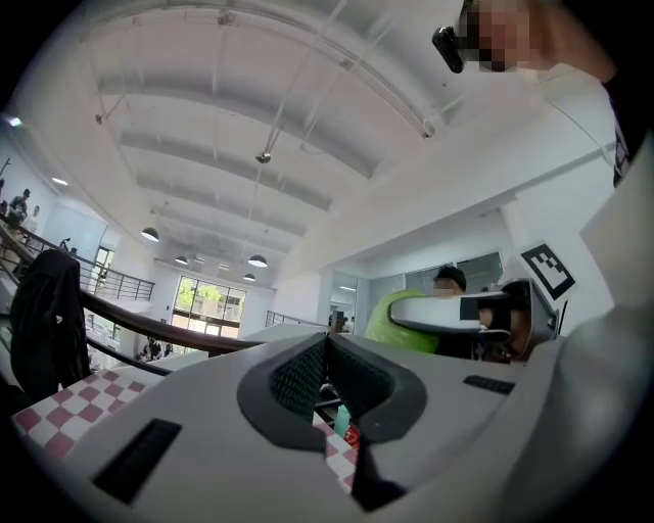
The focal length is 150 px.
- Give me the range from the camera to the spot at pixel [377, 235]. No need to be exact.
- 2.18 m
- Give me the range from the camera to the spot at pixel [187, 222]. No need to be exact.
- 4.29 m
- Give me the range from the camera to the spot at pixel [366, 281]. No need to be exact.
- 4.78 m
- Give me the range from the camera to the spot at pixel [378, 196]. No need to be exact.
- 2.35 m
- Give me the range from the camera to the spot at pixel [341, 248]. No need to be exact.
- 2.93 m
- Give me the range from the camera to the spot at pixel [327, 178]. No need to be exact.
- 2.97 m
